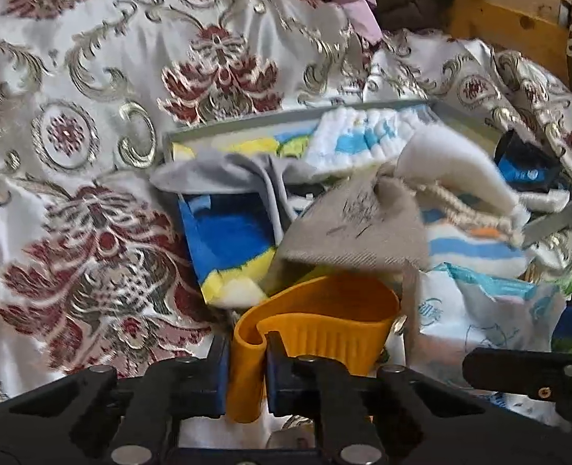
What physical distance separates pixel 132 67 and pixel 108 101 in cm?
5.8

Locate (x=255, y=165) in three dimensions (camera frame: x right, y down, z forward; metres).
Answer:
(-0.022, -0.050, 0.285)

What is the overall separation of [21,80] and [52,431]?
1.322 ft

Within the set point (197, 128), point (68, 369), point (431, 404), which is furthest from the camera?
point (197, 128)

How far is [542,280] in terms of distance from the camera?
222 millimetres

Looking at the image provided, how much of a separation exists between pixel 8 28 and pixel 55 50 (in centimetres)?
11.0

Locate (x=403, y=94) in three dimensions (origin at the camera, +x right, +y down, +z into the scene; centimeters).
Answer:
(17.3, -20.1, 53.1)

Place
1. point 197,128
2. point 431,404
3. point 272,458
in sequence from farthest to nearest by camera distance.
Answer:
point 197,128 > point 431,404 > point 272,458

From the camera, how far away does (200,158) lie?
28.2 cm

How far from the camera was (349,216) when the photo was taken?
219mm

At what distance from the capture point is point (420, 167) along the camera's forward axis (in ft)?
0.82

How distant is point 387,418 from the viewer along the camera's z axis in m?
0.08

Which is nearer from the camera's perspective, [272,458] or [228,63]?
[272,458]

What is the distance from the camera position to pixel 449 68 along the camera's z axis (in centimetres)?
54.9

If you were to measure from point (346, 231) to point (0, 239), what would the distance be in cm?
24.2

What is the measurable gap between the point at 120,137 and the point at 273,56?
0.783 feet

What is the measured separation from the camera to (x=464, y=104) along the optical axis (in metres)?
0.51

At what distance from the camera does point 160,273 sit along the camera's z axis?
23.1 centimetres

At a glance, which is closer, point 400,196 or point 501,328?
point 501,328

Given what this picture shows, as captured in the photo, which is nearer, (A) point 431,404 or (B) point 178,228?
(A) point 431,404

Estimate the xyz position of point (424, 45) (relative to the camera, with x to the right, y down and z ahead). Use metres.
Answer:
(0.253, -0.333, 0.615)

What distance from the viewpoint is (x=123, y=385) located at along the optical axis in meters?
0.09

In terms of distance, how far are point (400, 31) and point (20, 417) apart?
2.640ft
